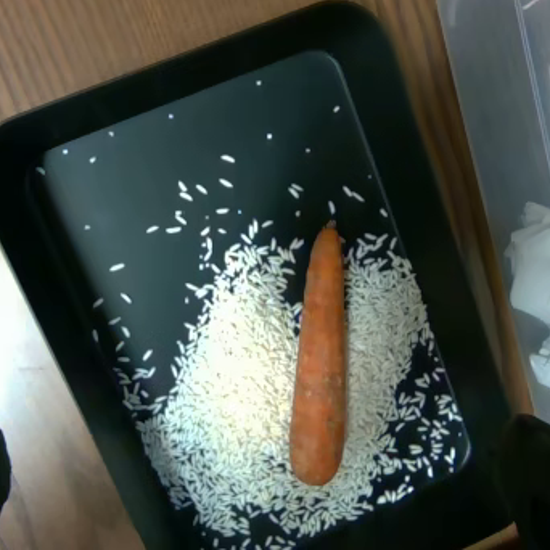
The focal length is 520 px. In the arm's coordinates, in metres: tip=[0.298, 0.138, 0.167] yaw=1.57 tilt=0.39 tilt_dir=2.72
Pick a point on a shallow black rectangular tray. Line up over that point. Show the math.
Shallow black rectangular tray: pixel (328, 34)
Where the gripper would land: (189, 293)
Error right in the picture ≈ 0.066 m
Error up in the picture ≈ 0.126 m
Picture right, in the arm's axes = (cos(yaw), sin(yaw)) = (cos(1.57), sin(1.57)) = (0.001, 1.000)
Picture up, in the arm's axes = (-sin(yaw), cos(yaw)) = (-1.000, 0.001)
Move = error right × picture right + error up × picture up = 0.066 × (0.001, 1.000) + 0.126 × (-1.000, 0.001) = (-0.126, 0.066) m
Target = tip + move = (0.298, 0.138) + (-0.126, 0.066) = (0.172, 0.204) m
Distance to move = √((-0.126)² + 0.066²) = 0.142 m
Lined up already (within 0.02 m)? 0.142 ≥ 0.02, so no
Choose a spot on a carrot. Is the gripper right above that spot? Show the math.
Carrot: pixel (320, 383)
Where the gripper would land: (189, 293)
Error right in the picture ≈ 0.062 m
Error up in the picture ≈ -0.042 m
Picture right, in the arm's axes = (cos(yaw), sin(yaw)) = (cos(1.57), sin(1.57)) = (0.001, 1.000)
Picture up, in the arm's axes = (-sin(yaw), cos(yaw)) = (-1.000, 0.001)
Move = error right × picture right + error up × picture up = 0.062 × (0.001, 1.000) + (-0.042) × (-1.000, 0.001) = (0.042, 0.062) m
Target = tip + move = (0.298, 0.138) + (0.042, 0.062) = (0.340, 0.200) m
Distance to move = √(0.042² + 0.062²) = 0.075 m
Lined up (within 0.02 m)? 0.075 ≥ 0.02, so no
